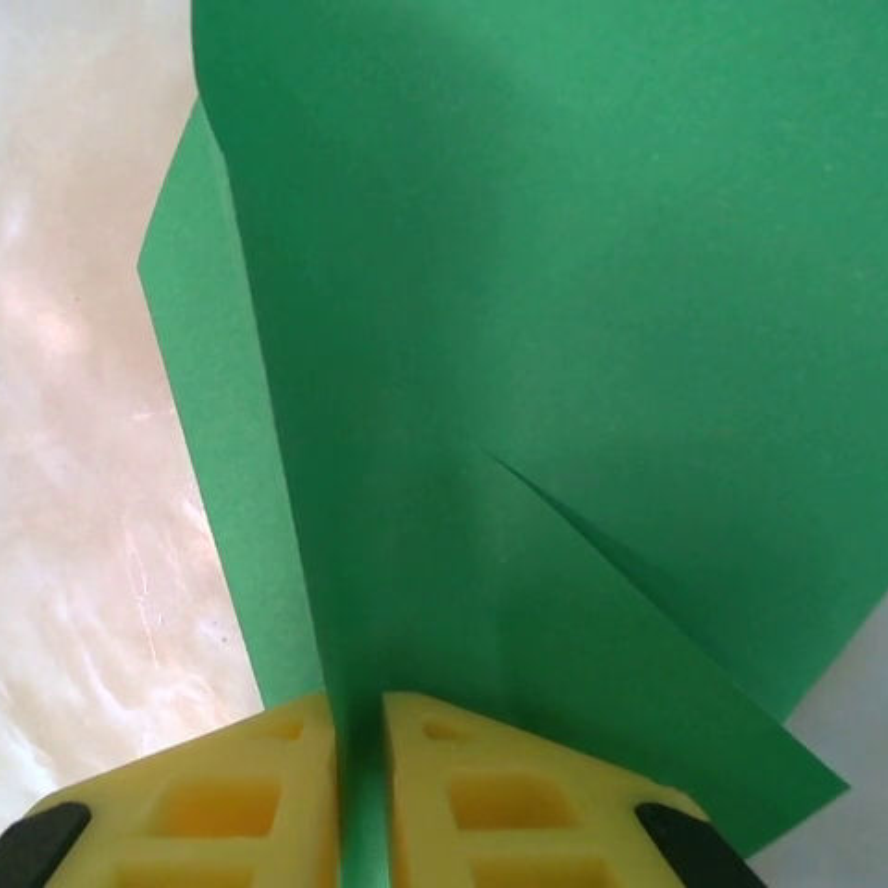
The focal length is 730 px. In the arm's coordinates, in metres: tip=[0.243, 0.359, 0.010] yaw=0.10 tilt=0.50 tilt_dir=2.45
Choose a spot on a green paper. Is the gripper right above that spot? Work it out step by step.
Green paper: at (624, 245)
Where the gripper would land: (368, 726)
Gap right in the image: about 0.030 m
Gap up in the image: about 0.057 m
Image right, in the arm's axes = (cos(yaw), sin(yaw)) = (cos(0.10), sin(0.10)) = (0.995, 0.100)
Image up, in the arm's axes = (-sin(yaw), cos(yaw)) = (-0.100, 0.995)
Move = gap right * image right + gap up * image up = 0.030 * (0.995, 0.100) + 0.057 * (-0.100, 0.995) = (0.024, 0.060) m
New position = tip + move = (0.243, 0.359) + (0.024, 0.060) = (0.267, 0.419) m
Length of the move = sqrt(0.024^2 + 0.060^2) = 0.065 m
Lined up (within 0.02 m)? 0.065 >= 0.02, so no
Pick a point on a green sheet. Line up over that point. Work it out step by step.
Green sheet: at (450, 587)
Where the gripper would land: (368, 726)
Gap right in the image: about 0.011 m
Gap up in the image: about 0.020 m
Image right, in the arm's axes = (cos(yaw), sin(yaw)) = (cos(0.10), sin(0.10)) = (0.995, 0.100)
Image up, in the arm's axes = (-sin(yaw), cos(yaw)) = (-0.100, 0.995)
Move = gap right * image right + gap up * image up = 0.011 * (0.995, 0.100) + 0.020 * (-0.100, 0.995) = (0.009, 0.021) m
New position = tip + move = (0.243, 0.359) + (0.009, 0.021) = (0.252, 0.380) m
Length of the move = sqrt(0.009^2 + 0.021^2) = 0.023 m
Already lined up (within 0.02 m)? 0.023 >= 0.02, so no
